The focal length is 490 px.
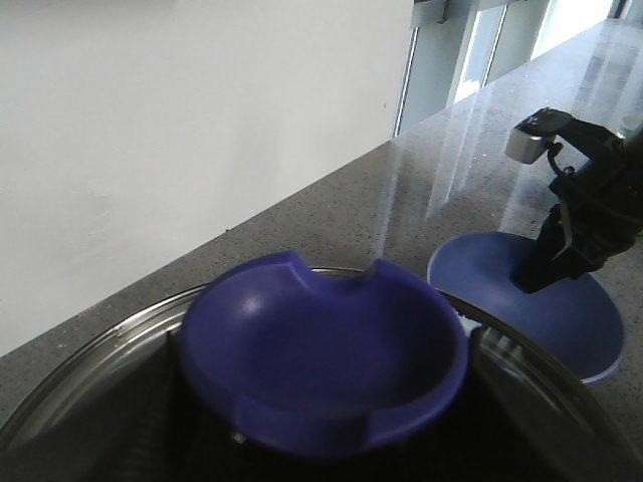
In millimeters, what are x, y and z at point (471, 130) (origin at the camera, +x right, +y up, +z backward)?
(260, 159, -866)

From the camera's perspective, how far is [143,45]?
0.37 m

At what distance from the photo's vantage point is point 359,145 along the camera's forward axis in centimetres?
71.3

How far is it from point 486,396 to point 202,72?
15.61 inches

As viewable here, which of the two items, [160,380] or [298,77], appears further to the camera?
[298,77]

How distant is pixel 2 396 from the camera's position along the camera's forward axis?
13.73 inches

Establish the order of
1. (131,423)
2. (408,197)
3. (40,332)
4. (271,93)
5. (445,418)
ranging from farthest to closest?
(408,197), (271,93), (40,332), (445,418), (131,423)

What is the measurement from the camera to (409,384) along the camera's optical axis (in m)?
0.09

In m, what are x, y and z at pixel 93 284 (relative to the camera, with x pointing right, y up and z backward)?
(-0.195, -0.054, -0.426)

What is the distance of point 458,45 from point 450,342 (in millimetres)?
1631

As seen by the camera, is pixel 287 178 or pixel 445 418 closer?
pixel 445 418

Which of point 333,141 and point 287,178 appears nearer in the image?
point 287,178

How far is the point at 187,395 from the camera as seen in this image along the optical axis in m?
0.09

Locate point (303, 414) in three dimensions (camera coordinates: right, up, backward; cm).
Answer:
(-0.3, -2.9, -7.5)

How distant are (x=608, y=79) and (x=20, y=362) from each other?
1.35 metres

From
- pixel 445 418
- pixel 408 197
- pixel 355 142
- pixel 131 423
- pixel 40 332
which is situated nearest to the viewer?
pixel 131 423

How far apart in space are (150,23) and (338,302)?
1.095 feet

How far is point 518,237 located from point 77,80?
374mm

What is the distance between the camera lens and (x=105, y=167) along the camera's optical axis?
38.6 centimetres

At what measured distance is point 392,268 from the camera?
107mm

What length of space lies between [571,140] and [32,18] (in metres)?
0.38

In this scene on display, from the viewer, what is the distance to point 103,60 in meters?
0.35

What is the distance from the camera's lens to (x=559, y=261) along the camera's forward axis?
411 millimetres
